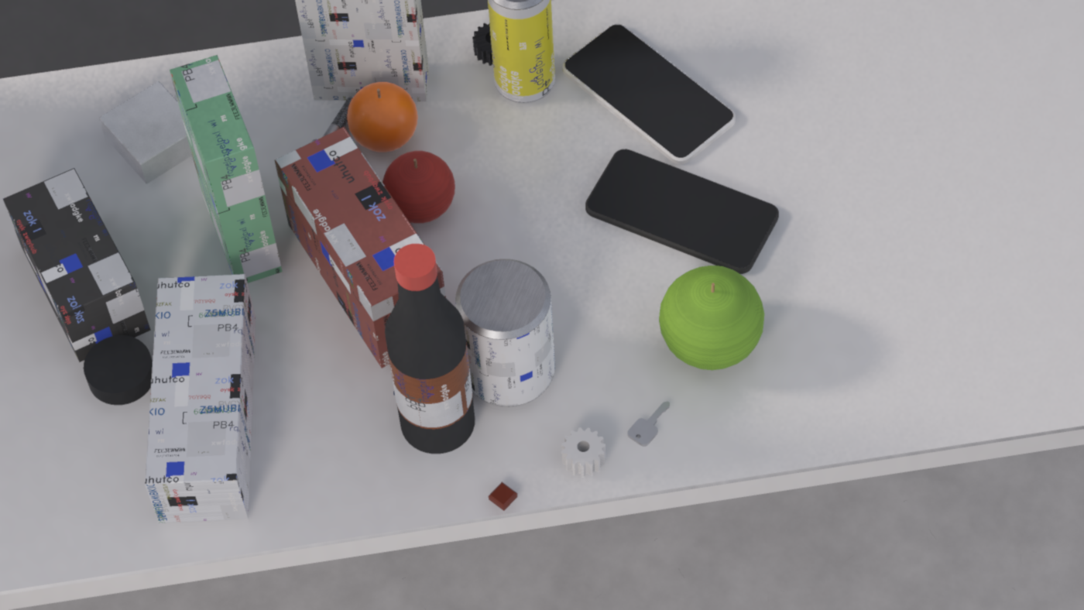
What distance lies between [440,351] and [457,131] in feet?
1.132

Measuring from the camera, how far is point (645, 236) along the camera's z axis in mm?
2010

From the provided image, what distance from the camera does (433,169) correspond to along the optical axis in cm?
199.3

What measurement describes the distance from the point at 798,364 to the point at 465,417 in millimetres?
275

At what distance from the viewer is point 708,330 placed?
1883mm

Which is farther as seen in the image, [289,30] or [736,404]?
[289,30]

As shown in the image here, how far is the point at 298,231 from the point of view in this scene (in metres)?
2.004

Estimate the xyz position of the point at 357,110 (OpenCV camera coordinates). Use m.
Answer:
(-0.156, -0.165, 2.036)

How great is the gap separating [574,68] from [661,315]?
29.5cm

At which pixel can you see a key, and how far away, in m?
[646, 426], 1.911 m

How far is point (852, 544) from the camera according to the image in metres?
2.620

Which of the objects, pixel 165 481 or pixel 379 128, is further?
pixel 379 128

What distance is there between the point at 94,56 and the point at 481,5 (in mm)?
400

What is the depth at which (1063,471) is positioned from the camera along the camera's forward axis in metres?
2.659

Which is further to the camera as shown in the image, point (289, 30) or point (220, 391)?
point (289, 30)

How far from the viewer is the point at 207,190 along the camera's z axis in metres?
1.945

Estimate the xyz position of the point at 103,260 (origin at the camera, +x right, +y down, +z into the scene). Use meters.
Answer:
(-0.352, -0.036, 1.933)

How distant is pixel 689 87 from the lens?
208.7 centimetres

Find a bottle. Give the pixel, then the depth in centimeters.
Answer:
(428,358), 179.0 centimeters
